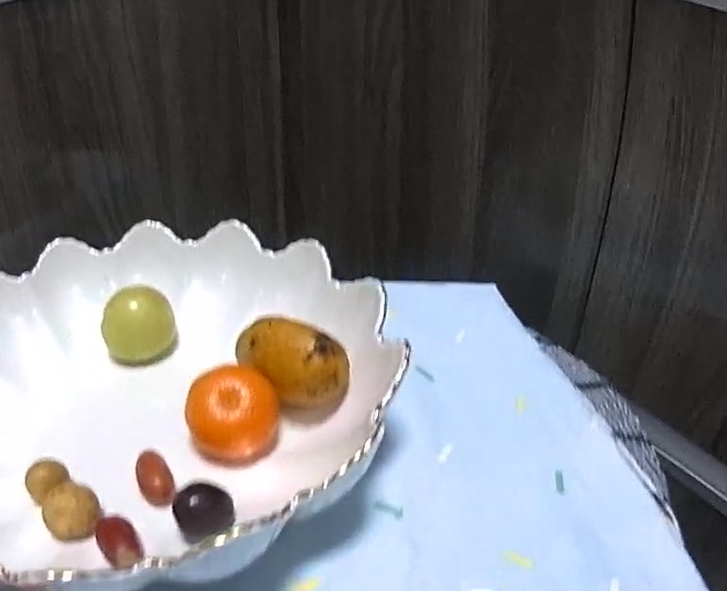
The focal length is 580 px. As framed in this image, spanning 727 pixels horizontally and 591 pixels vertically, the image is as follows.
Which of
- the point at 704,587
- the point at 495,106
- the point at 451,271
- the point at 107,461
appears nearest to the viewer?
the point at 704,587

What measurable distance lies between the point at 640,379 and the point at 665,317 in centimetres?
5.6

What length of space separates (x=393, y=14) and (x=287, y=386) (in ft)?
1.190

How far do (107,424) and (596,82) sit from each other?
388mm

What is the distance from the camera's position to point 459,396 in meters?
0.339

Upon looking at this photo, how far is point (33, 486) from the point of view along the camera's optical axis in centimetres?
23.1

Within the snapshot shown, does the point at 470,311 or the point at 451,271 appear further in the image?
the point at 451,271

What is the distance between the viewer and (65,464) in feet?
0.870

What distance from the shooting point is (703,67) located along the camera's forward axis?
0.308m

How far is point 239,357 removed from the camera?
297 millimetres

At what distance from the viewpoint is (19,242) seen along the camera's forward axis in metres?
0.471

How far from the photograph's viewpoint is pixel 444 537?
0.248 metres

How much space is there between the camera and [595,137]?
38.6 centimetres

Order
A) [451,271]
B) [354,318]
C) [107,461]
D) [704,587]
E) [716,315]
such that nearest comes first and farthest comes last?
[704,587] < [107,461] < [354,318] < [716,315] < [451,271]

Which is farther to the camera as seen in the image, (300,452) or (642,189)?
(642,189)

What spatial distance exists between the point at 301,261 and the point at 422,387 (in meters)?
0.106

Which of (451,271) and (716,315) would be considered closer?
(716,315)

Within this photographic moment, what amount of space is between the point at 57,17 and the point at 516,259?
443 millimetres

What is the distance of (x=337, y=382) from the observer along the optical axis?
0.279m

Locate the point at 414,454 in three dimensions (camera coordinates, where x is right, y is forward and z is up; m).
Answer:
(0.028, 0.295, -0.082)

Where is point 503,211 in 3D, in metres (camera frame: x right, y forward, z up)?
(0.115, 0.470, 0.072)

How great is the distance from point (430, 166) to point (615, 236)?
0.177m

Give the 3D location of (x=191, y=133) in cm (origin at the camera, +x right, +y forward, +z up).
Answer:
(-16.8, 56.8, 17.3)
